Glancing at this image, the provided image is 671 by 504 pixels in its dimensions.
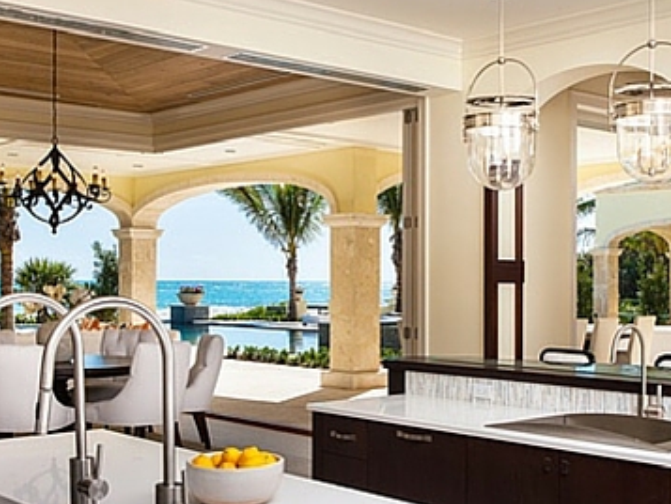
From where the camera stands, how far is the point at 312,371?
14.0 m

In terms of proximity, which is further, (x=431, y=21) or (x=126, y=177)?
(x=126, y=177)

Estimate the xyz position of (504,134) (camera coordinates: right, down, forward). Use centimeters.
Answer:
(68, -47, 415)

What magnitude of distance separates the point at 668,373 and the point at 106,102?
22.1ft

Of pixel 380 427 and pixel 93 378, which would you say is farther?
pixel 93 378

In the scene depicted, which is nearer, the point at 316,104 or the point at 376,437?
the point at 376,437

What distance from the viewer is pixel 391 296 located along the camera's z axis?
22142mm

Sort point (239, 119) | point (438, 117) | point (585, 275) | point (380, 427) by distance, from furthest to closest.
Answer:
1. point (585, 275)
2. point (239, 119)
3. point (438, 117)
4. point (380, 427)

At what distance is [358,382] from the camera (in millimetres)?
11550

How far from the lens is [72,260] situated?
25071 mm

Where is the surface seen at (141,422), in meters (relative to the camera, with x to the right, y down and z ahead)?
(-1.29, 1.13, 6.96)

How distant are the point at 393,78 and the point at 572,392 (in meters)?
3.10

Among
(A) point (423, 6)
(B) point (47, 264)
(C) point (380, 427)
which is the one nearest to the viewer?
(C) point (380, 427)

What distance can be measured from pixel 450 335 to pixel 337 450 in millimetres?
2786

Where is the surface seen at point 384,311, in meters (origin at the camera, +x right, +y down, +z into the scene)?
(0.89, 1.07, 18.70)

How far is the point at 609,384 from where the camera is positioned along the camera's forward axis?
149 inches

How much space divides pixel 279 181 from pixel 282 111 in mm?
4151

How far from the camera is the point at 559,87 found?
21.6ft

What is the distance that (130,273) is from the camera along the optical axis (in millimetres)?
15101

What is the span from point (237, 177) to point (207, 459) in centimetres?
1118

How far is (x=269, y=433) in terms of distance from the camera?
8.50 meters

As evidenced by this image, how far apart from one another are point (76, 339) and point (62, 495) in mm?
558

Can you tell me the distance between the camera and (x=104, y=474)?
2.65m
